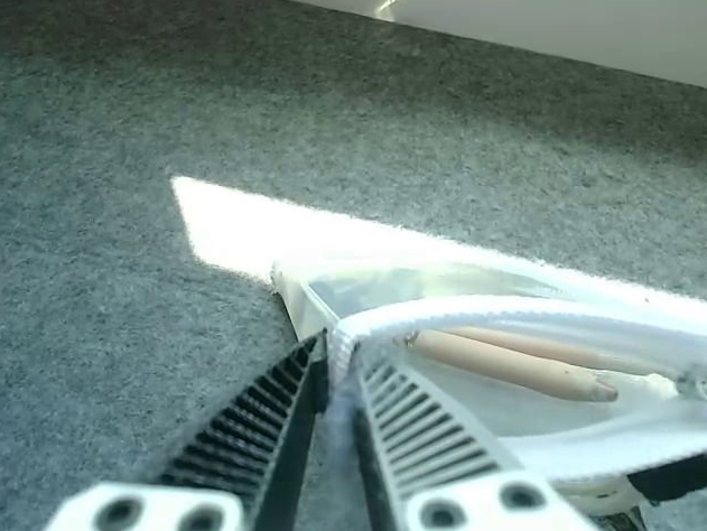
1. farther from camera: the spot at pixel (481, 482) than the spot at pixel (40, 187)?
No
2. Pick the nearer of the spot at pixel (307, 124) and the spot at pixel (359, 250).
The spot at pixel (359, 250)
3. Estimate how far from the lens the spot at pixel (325, 394) is.
127 millimetres
4. Work out how far the spot at pixel (547, 98) is from the camera's viewpoint.
419 millimetres
5. How far is the spot at pixel (492, 215) from where the picture was taken?
354 millimetres
6. Judging from the image, how far is the spot at pixel (481, 482) from the spot at pixel (40, 187)?
360 millimetres
7. I'm wondering how far the spot at pixel (547, 98) is from the spot at pixel (359, 250).
220 millimetres
